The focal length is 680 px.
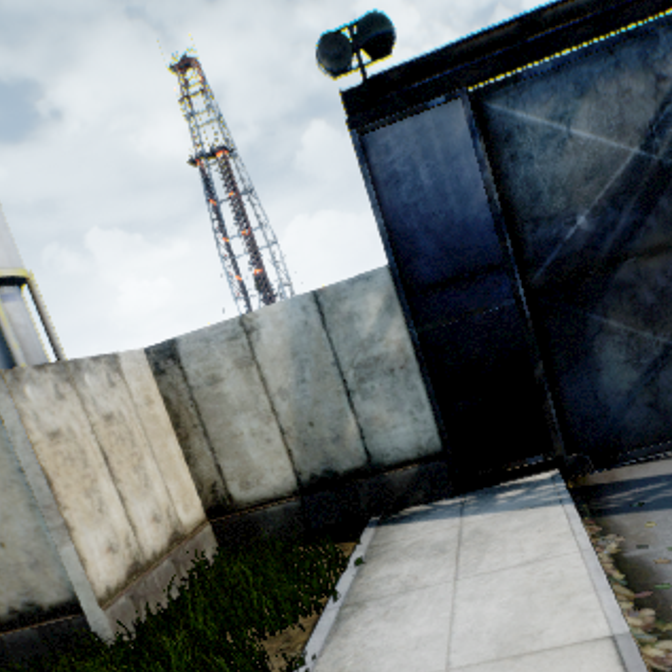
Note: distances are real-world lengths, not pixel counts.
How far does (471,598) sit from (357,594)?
1.59 m

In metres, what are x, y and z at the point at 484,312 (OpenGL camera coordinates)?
(2.16, 0.27, -9.91)

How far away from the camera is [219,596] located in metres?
8.51

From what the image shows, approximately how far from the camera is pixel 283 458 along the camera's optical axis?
1074cm

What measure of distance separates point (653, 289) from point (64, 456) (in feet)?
26.7

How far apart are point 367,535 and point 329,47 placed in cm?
697

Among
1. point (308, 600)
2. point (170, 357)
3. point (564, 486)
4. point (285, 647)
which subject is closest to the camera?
point (285, 647)

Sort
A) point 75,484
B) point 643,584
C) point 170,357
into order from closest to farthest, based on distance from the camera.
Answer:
point 643,584 < point 75,484 < point 170,357

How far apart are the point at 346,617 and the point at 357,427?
3.97 meters

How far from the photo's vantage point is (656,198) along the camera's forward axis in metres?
9.51

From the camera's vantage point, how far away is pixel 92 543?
8.16 metres

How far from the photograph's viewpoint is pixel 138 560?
8901 millimetres

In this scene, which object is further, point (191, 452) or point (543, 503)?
point (191, 452)

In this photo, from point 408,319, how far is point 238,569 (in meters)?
4.34

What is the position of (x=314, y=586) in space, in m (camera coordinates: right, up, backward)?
(-0.26, -3.11, -7.99)

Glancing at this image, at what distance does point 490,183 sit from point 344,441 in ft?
14.1

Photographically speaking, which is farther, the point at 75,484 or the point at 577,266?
the point at 577,266

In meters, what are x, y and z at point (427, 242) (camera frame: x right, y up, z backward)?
(1.34, 1.25, -10.11)

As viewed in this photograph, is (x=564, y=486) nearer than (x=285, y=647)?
No

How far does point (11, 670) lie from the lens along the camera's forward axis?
812 cm

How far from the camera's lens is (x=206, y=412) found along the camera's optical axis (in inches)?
432

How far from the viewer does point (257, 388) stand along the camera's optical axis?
1076 centimetres

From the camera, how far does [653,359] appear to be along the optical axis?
31.3 feet
